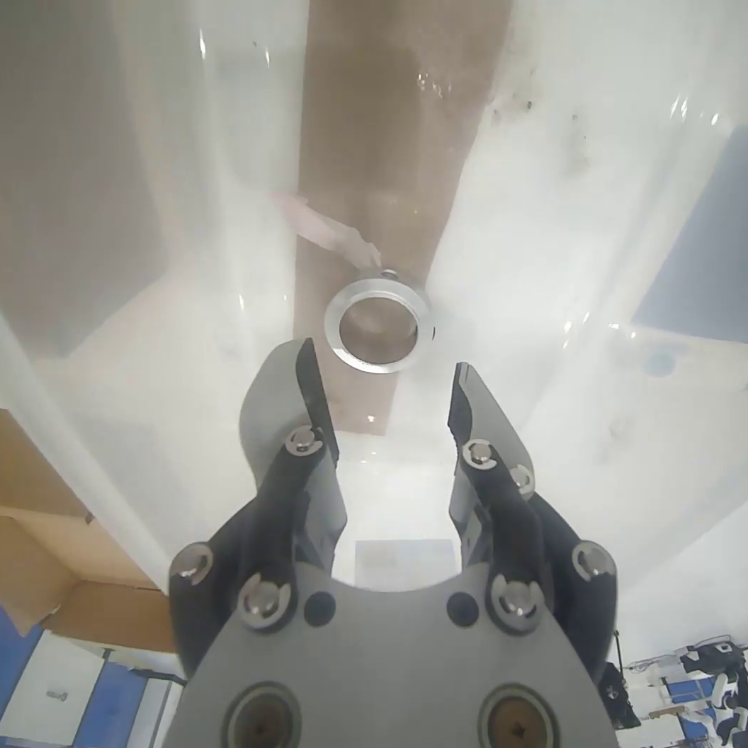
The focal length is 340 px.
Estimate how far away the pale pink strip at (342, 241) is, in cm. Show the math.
Actual size ≈ 5.0 cm
Endpoints: (275, 202), (381, 264)
Apparent size = √((381 − 275)² + (264 − 202)²) = 123 px
Distance from the camera = focal length × actual size ÷ apparent size = 340 × 5.0 ÷ 123 = 13.8 cm
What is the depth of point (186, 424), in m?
0.216
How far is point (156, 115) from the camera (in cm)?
11.7
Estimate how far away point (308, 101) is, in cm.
11.5
